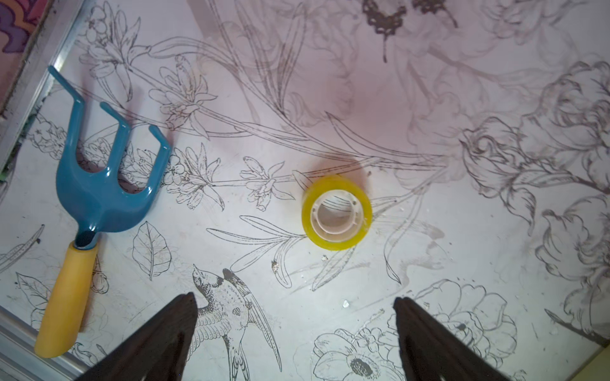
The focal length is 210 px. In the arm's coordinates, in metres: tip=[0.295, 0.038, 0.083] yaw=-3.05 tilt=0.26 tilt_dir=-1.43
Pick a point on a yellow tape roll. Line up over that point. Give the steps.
Yellow tape roll: at (333, 183)
Where the gripper would land: (296, 235)
Error right in the picture: about 0.025 m
Error up in the picture: about 0.042 m
Picture right, in the arm's axes = (cos(yaw), sin(yaw)) = (cos(-3.05), sin(-3.05)) = (-0.996, -0.091)
Picture up, in the arm's axes = (-sin(yaw), cos(yaw)) = (0.091, -0.996)
Move = error right * picture right + error up * picture up = 0.025 * (-0.996, -0.091) + 0.042 * (0.091, -0.996) = (-0.021, -0.044) m
New position = tip + move = (0.295, 0.038) + (-0.021, -0.044) = (0.274, -0.006) m
Distance to move = sqrt((-0.021)^2 + (-0.044)^2) = 0.049 m
Lined up before moving (within 0.02 m)? 0.049 >= 0.02, so no
